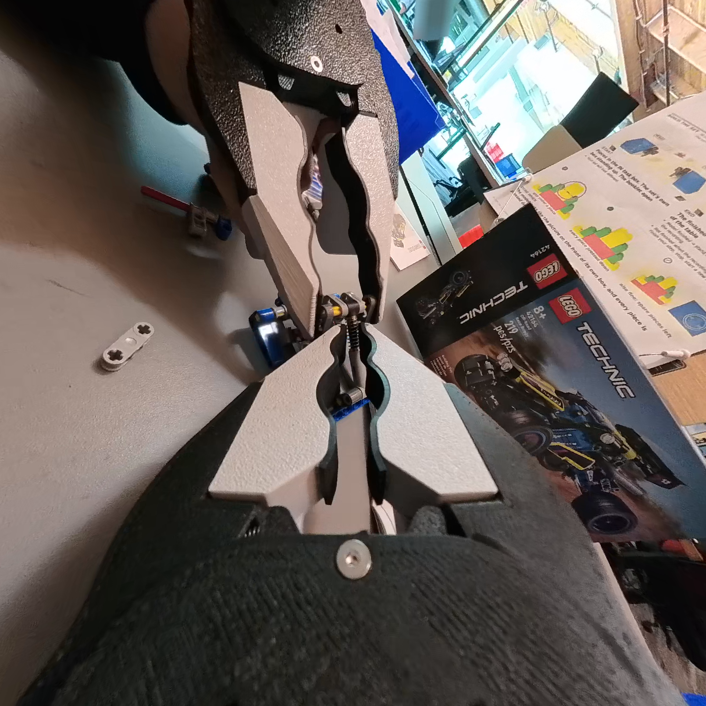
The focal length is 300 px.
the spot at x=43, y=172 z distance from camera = 5.3 inches
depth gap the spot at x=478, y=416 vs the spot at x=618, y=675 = 1.7 inches
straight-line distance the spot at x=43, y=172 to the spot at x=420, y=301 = 10.3 inches
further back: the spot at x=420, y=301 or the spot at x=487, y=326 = The spot at x=420, y=301
